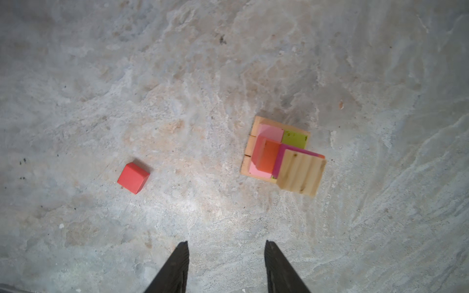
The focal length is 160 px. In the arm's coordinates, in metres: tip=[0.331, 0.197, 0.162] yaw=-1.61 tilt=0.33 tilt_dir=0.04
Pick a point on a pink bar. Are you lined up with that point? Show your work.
Pink bar: at (279, 159)
Going straight down, the gripper lands at: (227, 180)
Error right in the picture ≈ 0.049 m
Error up in the picture ≈ 0.041 m
Picture right, in the arm's axes = (cos(yaw), sin(yaw)) = (cos(-1.61), sin(-1.61)) = (-0.039, -0.999)
Picture up, in the arm's axes = (-sin(yaw), cos(yaw)) = (0.999, -0.039)
Move = error right × picture right + error up × picture up = 0.049 × (-0.039, -0.999) + 0.041 × (0.999, -0.039) = (0.039, -0.051) m
Target = tip + move = (0.331, 0.197) + (0.039, -0.051) = (0.370, 0.146) m
Distance to move = √(0.039² + (-0.051)²) = 0.064 m
Lined up (within 0.02 m)? 0.064 ≥ 0.02, so no
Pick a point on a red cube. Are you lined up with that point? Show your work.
Red cube: at (134, 176)
Going straight down, the gripper lands at: (227, 180)
Error right in the picture ≈ -0.126 m
Error up in the picture ≈ 0.010 m
Picture right, in the arm's axes = (cos(yaw), sin(yaw)) = (cos(-1.61), sin(-1.61)) = (-0.039, -0.999)
Picture up, in the arm's axes = (-sin(yaw), cos(yaw)) = (0.999, -0.039)
Move = error right × picture right + error up × picture up = -0.126 × (-0.039, -0.999) + 0.010 × (0.999, -0.039) = (0.015, 0.125) m
Target = tip + move = (0.331, 0.197) + (0.015, 0.125) = (0.346, 0.322) m
Distance to move = √(0.015² + 0.125²) = 0.126 m
Lined up (within 0.02 m)? 0.126 ≥ 0.02, so no
